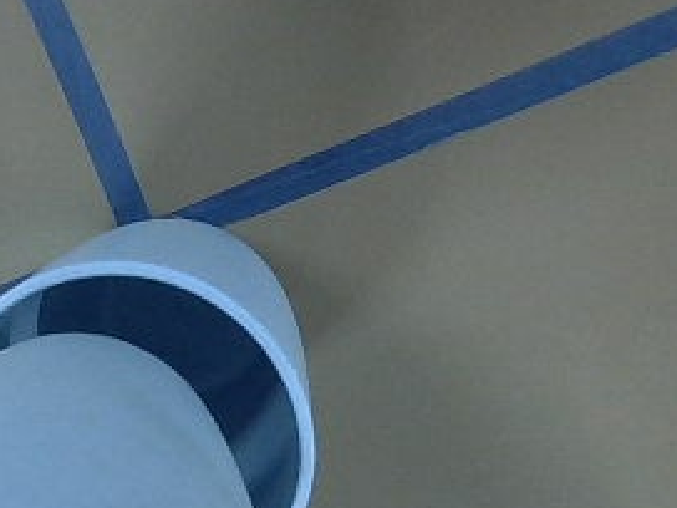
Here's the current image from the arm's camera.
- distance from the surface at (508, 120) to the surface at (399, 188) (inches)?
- Somewhere around 1.3 in.
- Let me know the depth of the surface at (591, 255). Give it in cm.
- Close to 32.3 cm.
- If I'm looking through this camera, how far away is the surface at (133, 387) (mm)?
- Close to 189 mm.
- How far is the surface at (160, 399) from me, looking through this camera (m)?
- 0.194 m or so.
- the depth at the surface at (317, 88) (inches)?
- The camera is 12.4 in from the surface at (317, 88).
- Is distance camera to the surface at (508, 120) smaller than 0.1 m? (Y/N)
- N
